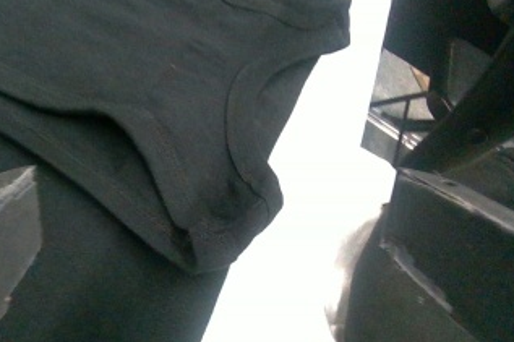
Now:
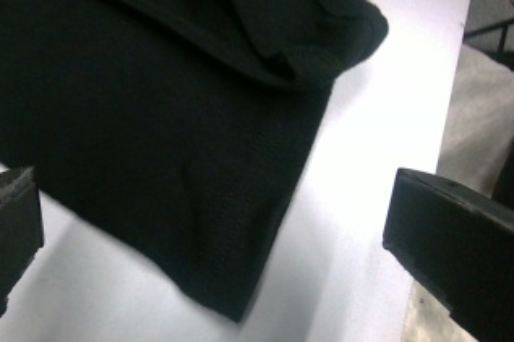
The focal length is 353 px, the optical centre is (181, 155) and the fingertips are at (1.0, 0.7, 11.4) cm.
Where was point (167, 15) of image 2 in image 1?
[91, 173]
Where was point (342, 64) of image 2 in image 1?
[239, 249]
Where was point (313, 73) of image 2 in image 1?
[212, 263]
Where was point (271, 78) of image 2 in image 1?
[177, 257]
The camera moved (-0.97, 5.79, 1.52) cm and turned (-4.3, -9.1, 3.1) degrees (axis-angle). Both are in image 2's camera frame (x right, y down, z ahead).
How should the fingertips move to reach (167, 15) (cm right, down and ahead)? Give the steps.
Match in image 1: (91, 173)
Lens distortion: small
With the camera's turn undone = (91, 173) rotated by (4.3, 9.1, -3.1) degrees = (149, 150)
Disparity in y = 150 - 15 = 135 px
Pixels from centre = 150 - 155 = -5 px
Depth = (focal length * move down - pixels from centre * move ahead) / disparity = (353 * 5.79 - (-5) * 1.52) / 135 = (2043.87 - (-7.6)) / 135 = 2051.47 / 135 = 15.2 cm
Right of the camera = (x - centre x) * depth / focal length = (167 - 181) * 15.2 / 353 = -0.6 cm
Down from the camera = (y - centre y) * depth / focal length = (15 - 155) * 15.2 / 353 = -6.0 cm
From the fingertips = (right, down, depth) - fingertips = (-0.6, -6.0, 15.2) - (1.0, 0.7, 11.4) = (-1.6, -6.7, 3.8) cm
Would closing now pinch that exact spot? no
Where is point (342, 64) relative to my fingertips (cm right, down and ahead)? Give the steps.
Match in image 1: (239, 249)
Lens distortion: small
With the camera's turn undone = (239, 249) rotated by (4.3, 9.1, -3.1) degrees = (302, 219)
Disparity in y = 219 - 64 = 155 px
Pixels from centre = 219 - 155 = 64 px
Depth = (focal length * move down - pixels from centre * move ahead) / disparity = (353 * 5.79 - 64 * 1.52) / 155 = (2043.87 - 97.28) / 155 = 1946.59 / 155 = 12.6 cm
Right of the camera = (x - centre x) * depth / focal length = (342 - 181) * 12.6 / 353 = 5.7 cm
Down from the camera = (y - centre y) * depth / focal length = (64 - 155) * 12.6 / 353 = -3.2 cm
From the fingertips = (right, down, depth) - fingertips = (5.7, -3.2, 12.6) - (1.0, 0.7, 11.4) = (4.7, -3.9, 1.2) cm
Would closing now pinch that exact spot? no
